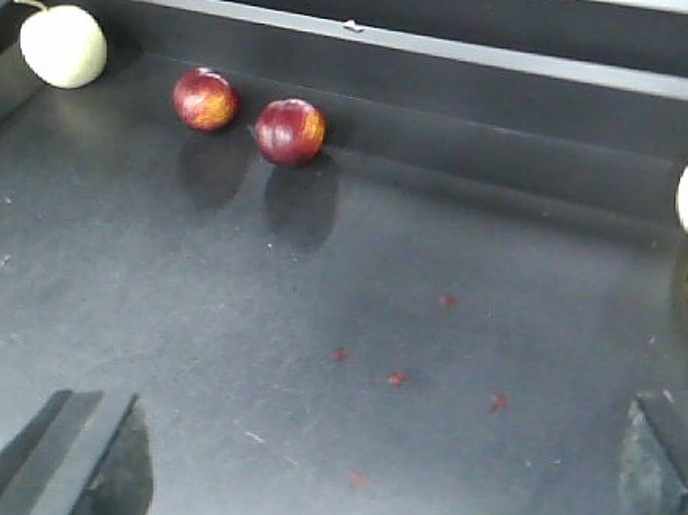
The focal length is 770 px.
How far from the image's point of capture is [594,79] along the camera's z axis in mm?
640

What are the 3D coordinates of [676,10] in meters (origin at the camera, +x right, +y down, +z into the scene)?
(0.296, -0.222, 0.675)

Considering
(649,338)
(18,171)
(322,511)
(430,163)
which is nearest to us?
(322,511)

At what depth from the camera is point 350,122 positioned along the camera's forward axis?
0.761 meters

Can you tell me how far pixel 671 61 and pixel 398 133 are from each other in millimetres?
264

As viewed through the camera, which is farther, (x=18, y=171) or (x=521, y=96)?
(x=18, y=171)

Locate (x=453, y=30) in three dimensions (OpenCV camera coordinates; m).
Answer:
(0.115, -0.239, 0.802)

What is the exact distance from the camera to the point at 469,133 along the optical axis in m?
0.725

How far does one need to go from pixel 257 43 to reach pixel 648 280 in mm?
453

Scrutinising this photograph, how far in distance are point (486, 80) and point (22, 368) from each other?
1.499 ft

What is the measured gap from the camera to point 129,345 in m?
0.622

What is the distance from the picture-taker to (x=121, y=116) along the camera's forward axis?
82.4 centimetres

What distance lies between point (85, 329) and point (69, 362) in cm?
3.2

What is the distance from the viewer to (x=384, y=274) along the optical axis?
2.066ft

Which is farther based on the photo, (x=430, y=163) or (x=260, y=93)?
(x=260, y=93)

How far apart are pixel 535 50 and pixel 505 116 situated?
0.110m

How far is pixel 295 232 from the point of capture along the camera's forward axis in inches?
26.62

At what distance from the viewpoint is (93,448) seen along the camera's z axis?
0.502 ft

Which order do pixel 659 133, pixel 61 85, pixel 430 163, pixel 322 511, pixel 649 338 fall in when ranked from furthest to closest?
pixel 61 85
pixel 430 163
pixel 659 133
pixel 649 338
pixel 322 511

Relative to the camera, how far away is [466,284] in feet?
2.000

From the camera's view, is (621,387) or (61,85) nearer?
(621,387)

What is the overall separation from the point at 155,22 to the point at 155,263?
315 millimetres

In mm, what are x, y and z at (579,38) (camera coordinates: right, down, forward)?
(229, -214, 739)
